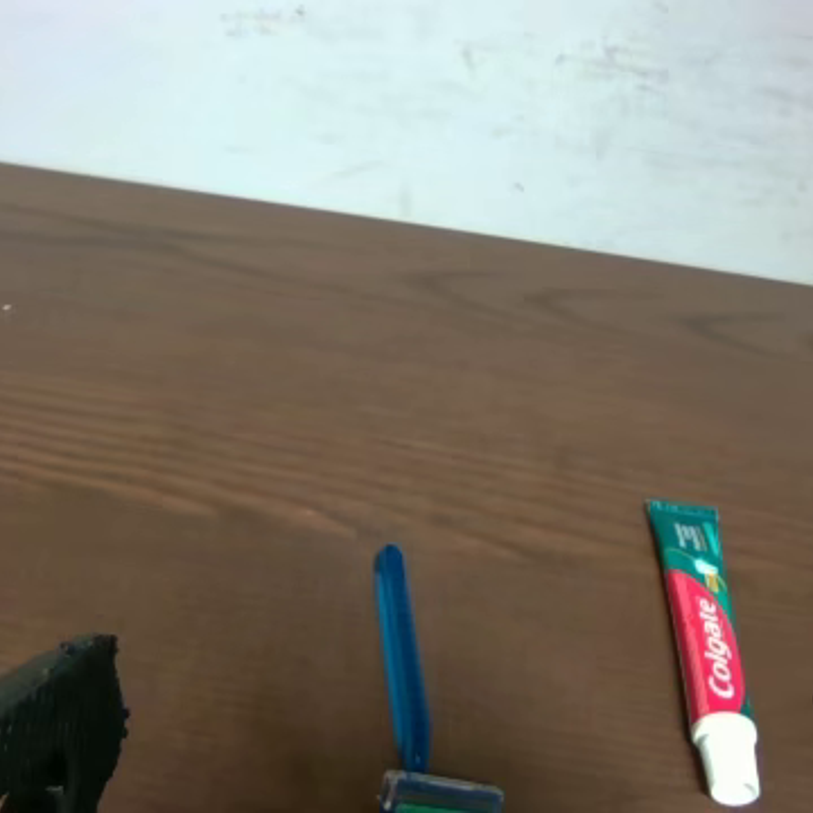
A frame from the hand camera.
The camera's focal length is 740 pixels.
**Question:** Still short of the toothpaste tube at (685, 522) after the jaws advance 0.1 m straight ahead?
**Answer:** Yes.

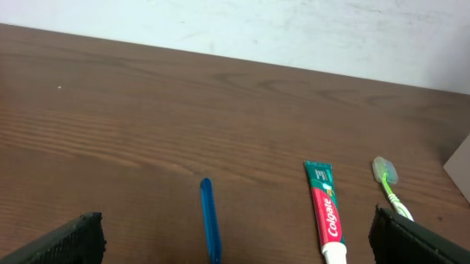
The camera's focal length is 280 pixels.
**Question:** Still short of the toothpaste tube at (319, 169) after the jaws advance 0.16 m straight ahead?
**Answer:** Yes.

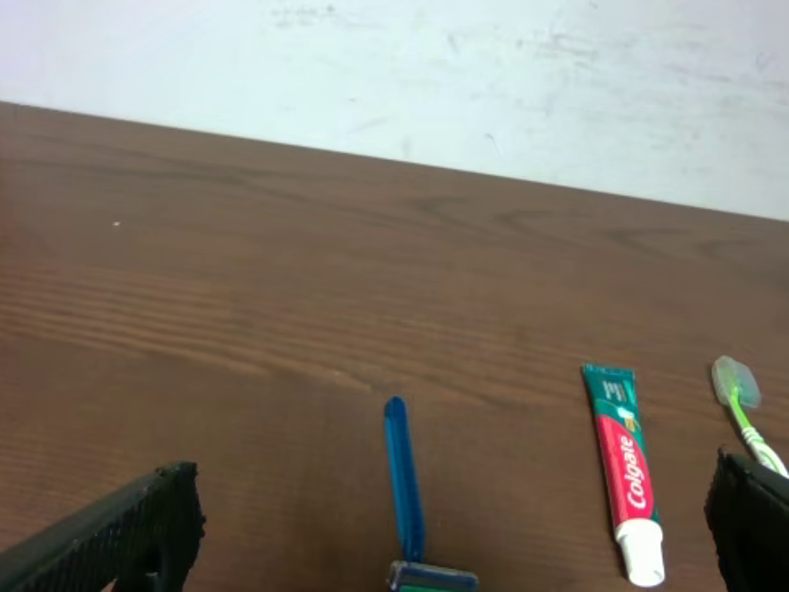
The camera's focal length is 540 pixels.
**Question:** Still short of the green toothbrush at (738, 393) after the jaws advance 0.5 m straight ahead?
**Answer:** No.

